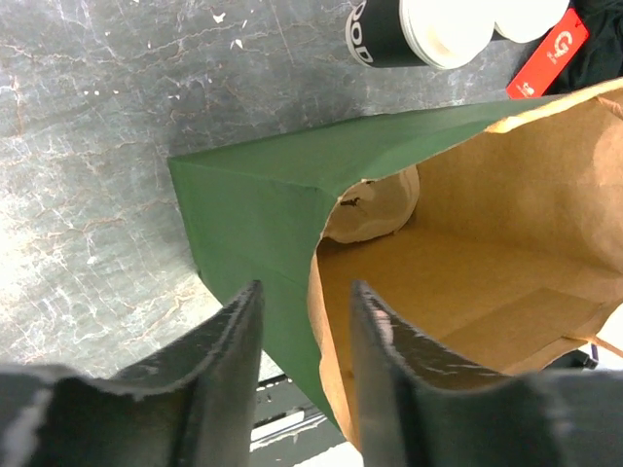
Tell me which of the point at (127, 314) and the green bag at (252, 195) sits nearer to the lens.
green bag at (252, 195)
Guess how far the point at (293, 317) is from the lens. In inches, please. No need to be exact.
7
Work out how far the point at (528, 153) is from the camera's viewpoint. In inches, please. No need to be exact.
11
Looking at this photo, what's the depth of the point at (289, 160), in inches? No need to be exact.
8
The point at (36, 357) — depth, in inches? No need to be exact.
13
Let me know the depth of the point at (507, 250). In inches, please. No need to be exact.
13
